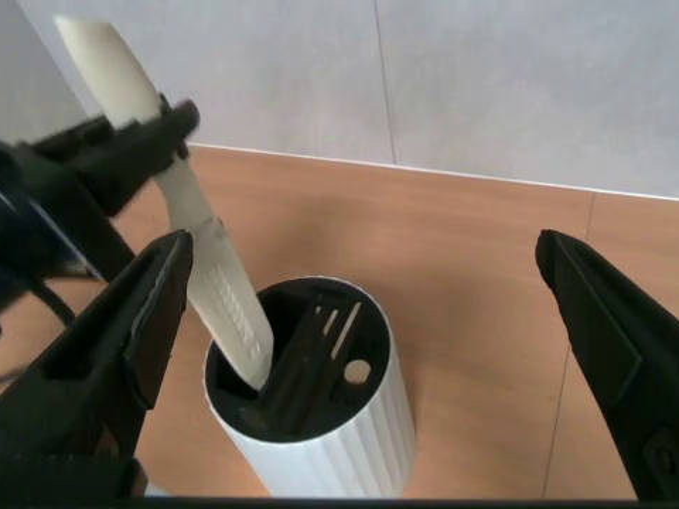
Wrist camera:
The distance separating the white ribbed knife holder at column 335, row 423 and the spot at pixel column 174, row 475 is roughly 30 centimetres.
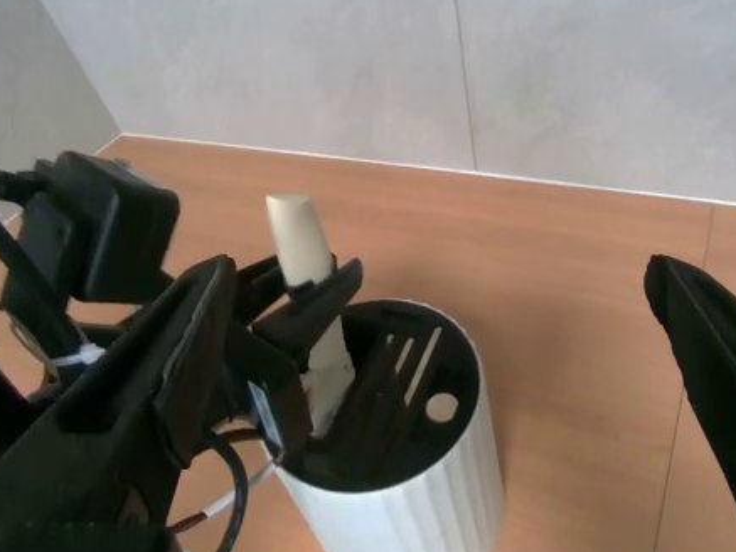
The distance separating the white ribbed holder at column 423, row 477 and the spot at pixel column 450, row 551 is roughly 10 centimetres.
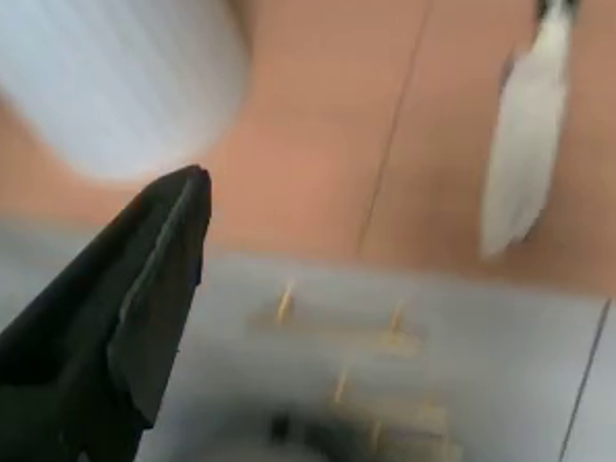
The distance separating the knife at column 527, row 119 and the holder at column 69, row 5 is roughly 27 centimetres.
